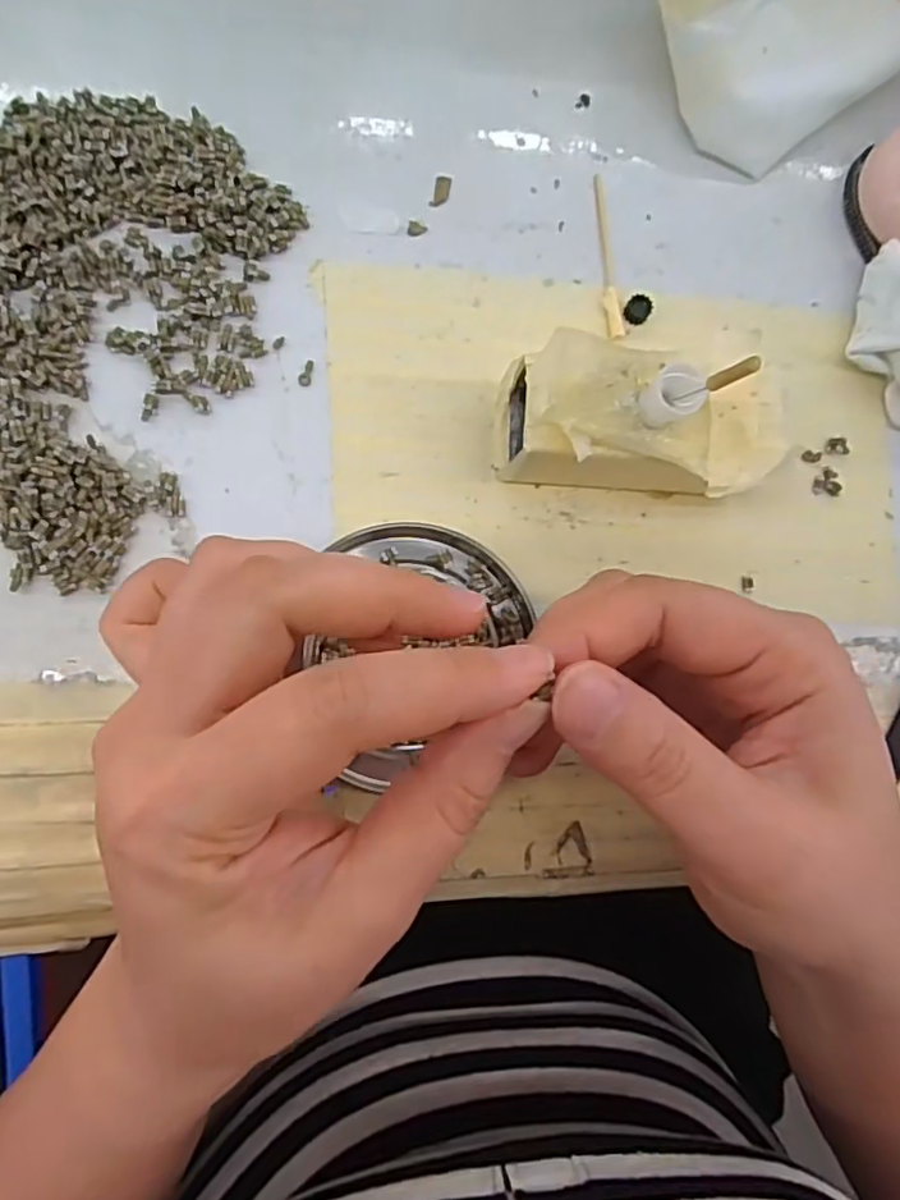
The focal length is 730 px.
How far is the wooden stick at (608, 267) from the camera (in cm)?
25.0
